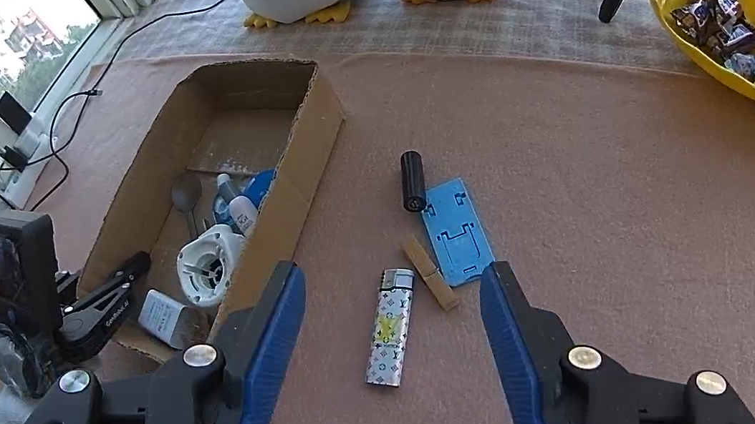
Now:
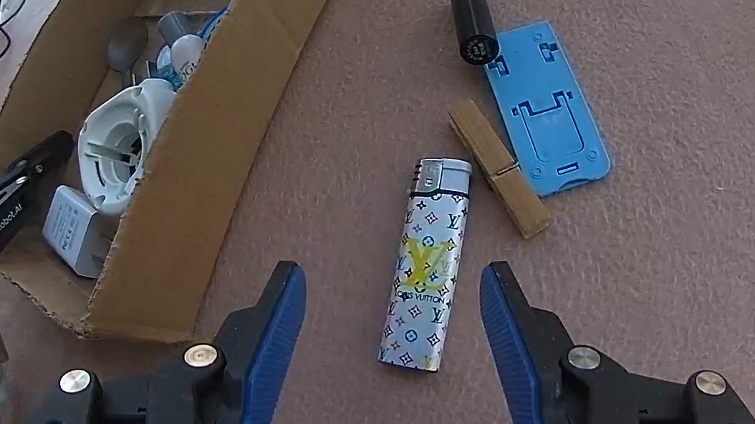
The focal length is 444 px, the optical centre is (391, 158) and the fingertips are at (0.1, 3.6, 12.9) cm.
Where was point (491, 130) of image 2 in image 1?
[423, 251]
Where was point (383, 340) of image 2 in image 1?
[367, 370]
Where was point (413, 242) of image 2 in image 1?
[381, 316]
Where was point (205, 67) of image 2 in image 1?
[260, 225]
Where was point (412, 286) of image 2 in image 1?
[382, 340]
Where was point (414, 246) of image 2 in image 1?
[381, 318]
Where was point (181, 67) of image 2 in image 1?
[238, 218]
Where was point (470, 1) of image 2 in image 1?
[411, 172]
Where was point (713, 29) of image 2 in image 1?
[580, 162]
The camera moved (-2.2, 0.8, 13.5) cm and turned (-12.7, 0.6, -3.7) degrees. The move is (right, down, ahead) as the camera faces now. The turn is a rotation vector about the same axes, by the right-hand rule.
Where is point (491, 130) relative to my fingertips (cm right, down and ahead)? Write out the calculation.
Same point in image 1: (423, 251)
Lens distortion: small
Without the rotation = (423, 251) rotated by (12.7, -0.6, 3.7) degrees = (415, 153)
Parallax in x = 415 − 491 = -76 px
Pixels from centre = 415 − 391 = 24 px
Depth = (focal length × move right − pixels from centre × move ahead) / parallax = (444 × (-2.2) − 24 × 13.5) / (-76) = (-976.8 − 324) / (-76) = -1300.8 / (-76) = 17.1 cm
Right of the camera = (x − centre x) × depth / focal length = (491 − 391) × 17.1 / 444 = 3.9 cm
Down from the camera = (y − centre y) × depth / focal length = (130 − 158) × 17.1 / 444 = -1.1 cm
From the fingertips = (right, down, depth) − fingertips = (3.9, -1.1, 17.1) − (0.1, 3.6, 12.9) = (3.8, -4.7, 4.2) cm
Is that point where the fingertips would close? no
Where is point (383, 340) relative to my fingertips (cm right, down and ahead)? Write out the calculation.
Same point in image 1: (367, 370)
Lens distortion: too large to triangulate
Estimated depth ≈ 15.3 cm
Right of the camera ≈ -0.3 cm
Down from the camera ≈ 6.7 cm
From the fingertips = (right, down, depth) − fingertips = (-0.3, 6.7, 15.3) − (0.1, 3.6, 12.9) = (-0.4, 3.1, 2.4) cm
Is that point where the fingertips would close? no
